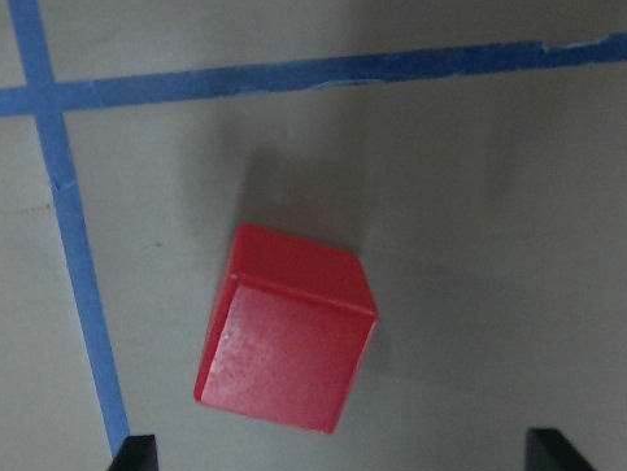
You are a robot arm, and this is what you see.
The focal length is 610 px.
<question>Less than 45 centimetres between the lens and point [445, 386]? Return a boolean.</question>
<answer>True</answer>
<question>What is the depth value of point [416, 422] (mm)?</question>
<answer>275</answer>
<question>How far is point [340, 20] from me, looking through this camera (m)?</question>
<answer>0.210</answer>
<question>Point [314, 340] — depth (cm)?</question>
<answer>19.5</answer>
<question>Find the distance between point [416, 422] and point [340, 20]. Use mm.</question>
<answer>175</answer>
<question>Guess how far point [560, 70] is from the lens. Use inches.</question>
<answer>8.7</answer>
